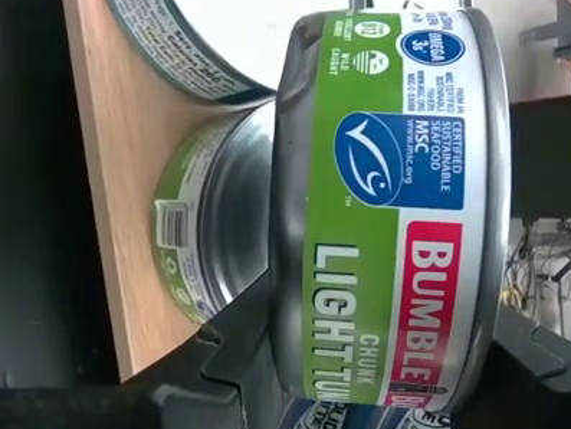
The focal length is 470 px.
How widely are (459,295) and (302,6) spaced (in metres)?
0.12

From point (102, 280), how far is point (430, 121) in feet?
0.52

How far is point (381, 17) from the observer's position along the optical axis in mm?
79

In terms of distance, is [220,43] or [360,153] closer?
[360,153]

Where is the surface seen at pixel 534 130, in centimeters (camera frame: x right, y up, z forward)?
(122.0, 41.3, 219.9)

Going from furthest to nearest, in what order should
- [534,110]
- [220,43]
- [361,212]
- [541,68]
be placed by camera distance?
[541,68] > [534,110] > [220,43] > [361,212]

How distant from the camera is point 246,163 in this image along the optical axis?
13.6 cm

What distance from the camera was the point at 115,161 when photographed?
0.474ft

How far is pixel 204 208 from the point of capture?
0.13m

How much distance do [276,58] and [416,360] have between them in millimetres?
102

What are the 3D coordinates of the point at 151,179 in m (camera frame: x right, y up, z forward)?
(-0.042, 0.011, 0.151)

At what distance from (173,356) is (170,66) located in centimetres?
10.2

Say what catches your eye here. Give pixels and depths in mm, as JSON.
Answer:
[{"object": "green-and-blue labelled tuna can", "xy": [387, 172], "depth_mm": 65}]

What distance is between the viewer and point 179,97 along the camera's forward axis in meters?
0.15

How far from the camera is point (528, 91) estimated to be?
2.53 m

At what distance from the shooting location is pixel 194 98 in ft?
0.52

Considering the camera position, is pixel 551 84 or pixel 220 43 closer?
pixel 220 43

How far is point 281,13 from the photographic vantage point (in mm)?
145
